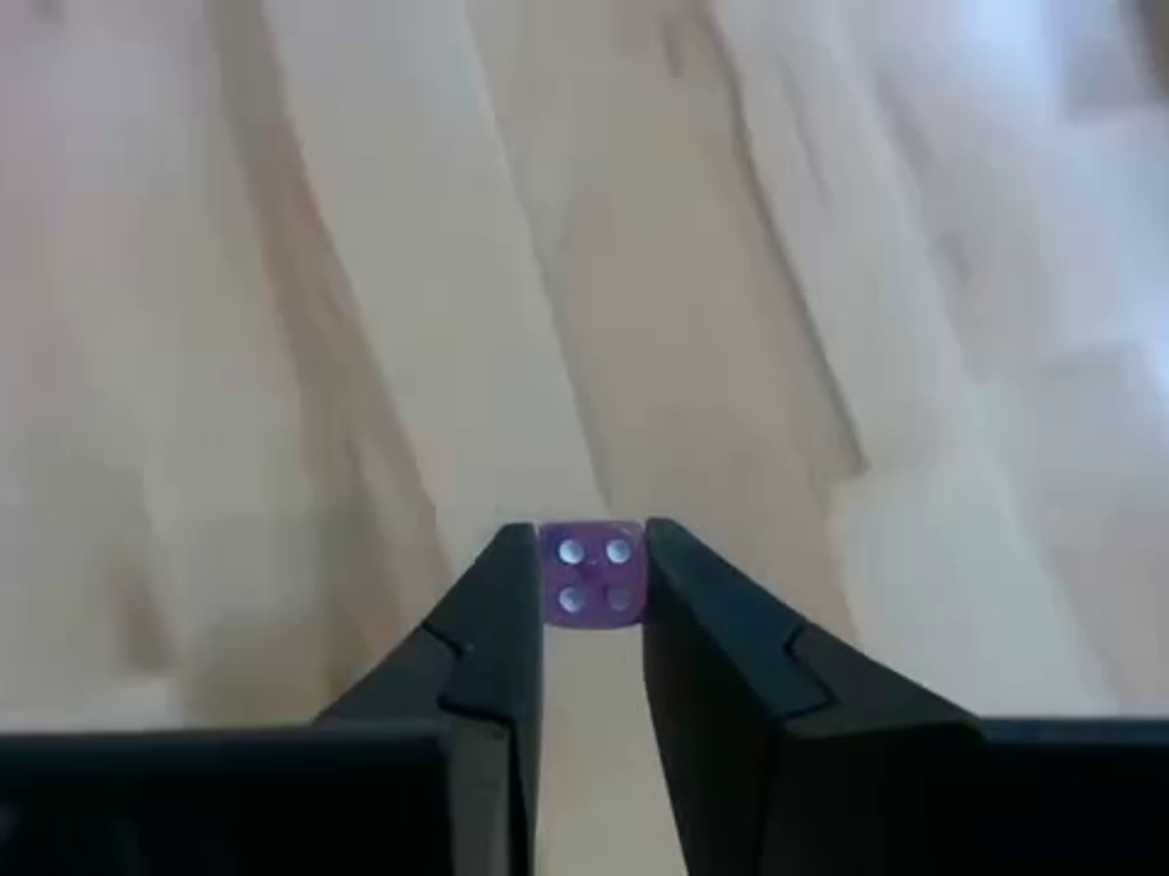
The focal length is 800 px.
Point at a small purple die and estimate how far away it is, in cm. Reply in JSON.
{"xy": [585, 580], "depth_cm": 9.9}
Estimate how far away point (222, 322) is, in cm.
16.2
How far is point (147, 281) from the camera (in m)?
0.162
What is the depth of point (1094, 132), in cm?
18.6
